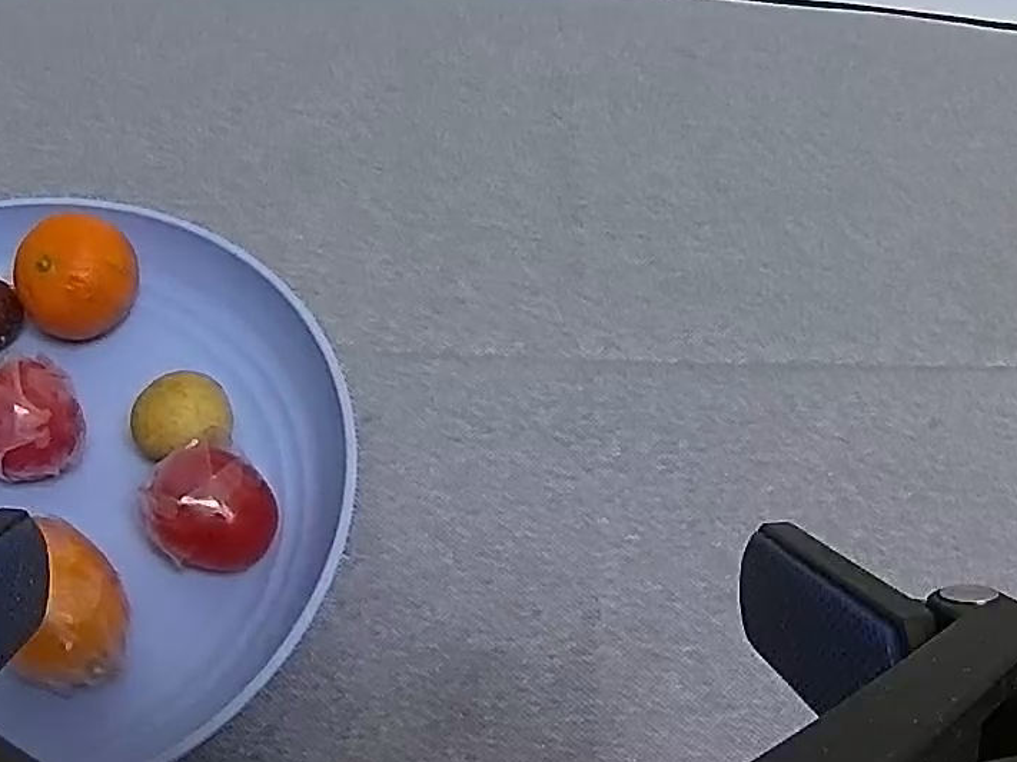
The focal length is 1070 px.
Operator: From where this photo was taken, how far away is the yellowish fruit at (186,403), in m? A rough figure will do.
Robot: 0.28 m.
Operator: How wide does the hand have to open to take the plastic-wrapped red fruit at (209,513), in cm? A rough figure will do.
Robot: 3 cm.
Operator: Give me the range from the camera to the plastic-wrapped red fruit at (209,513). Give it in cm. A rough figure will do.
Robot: 25 cm.
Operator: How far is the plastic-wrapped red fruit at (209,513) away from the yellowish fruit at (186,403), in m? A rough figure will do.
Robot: 0.04 m.
